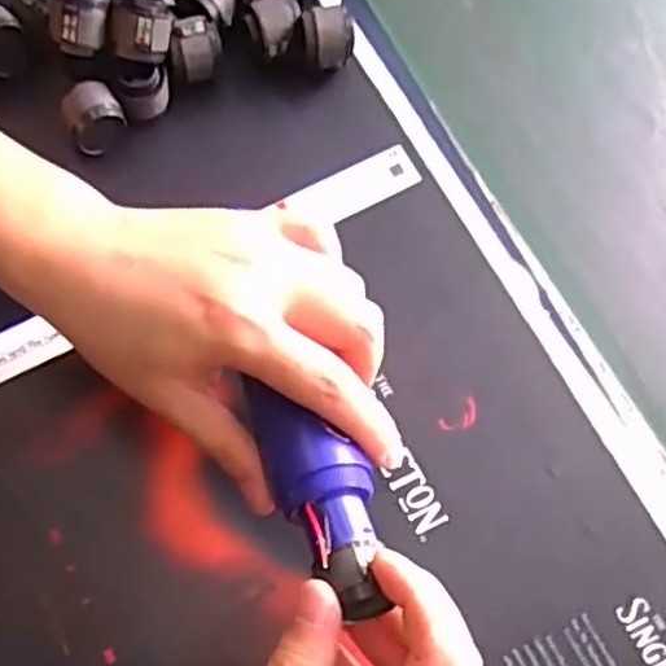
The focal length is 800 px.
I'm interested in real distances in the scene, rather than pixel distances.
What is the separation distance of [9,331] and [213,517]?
13.9 cm

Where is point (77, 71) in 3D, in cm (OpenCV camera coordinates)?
(-13.2, -13.1, 42.2)

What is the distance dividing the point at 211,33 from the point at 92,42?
6.1 cm

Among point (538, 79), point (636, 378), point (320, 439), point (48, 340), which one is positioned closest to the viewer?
point (320, 439)

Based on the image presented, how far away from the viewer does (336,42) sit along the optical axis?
44.1 cm

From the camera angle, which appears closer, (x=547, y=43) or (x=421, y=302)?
(x=421, y=302)

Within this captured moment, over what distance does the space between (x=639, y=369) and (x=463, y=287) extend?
100mm

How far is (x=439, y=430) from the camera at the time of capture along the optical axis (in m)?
0.39

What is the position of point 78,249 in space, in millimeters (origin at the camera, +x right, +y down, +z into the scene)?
(-101, -33, 315)

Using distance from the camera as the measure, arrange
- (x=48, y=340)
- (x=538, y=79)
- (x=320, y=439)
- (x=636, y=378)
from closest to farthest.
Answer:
(x=320, y=439)
(x=48, y=340)
(x=636, y=378)
(x=538, y=79)

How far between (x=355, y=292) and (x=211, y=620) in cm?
16.0

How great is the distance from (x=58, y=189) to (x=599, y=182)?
28.7 centimetres

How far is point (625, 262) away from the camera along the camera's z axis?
0.46 m

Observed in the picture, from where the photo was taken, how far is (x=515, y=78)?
0.50 metres

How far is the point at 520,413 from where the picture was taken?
1.318 feet

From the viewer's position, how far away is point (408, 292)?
1.357 feet

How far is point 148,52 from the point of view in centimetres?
41.3

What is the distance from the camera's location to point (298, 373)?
0.30 metres

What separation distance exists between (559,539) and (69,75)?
13.19 inches

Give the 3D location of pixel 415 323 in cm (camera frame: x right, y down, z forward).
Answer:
(3.9, -0.3, 40.9)

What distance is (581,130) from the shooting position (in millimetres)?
483

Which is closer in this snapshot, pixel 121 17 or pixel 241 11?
pixel 121 17

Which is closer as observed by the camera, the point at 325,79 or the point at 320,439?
the point at 320,439
